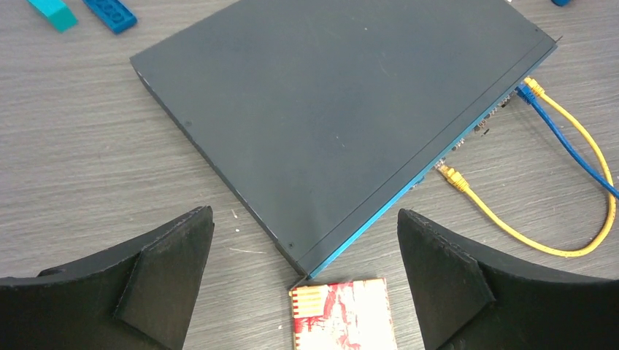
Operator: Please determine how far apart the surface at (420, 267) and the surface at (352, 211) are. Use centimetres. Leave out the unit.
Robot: 17.6
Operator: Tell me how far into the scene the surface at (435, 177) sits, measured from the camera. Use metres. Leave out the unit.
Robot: 0.368
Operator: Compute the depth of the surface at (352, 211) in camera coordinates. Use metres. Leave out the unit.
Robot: 0.297
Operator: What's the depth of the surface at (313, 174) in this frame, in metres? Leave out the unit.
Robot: 0.304
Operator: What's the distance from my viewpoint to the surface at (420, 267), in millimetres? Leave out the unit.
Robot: 121
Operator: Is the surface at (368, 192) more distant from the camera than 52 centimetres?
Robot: No
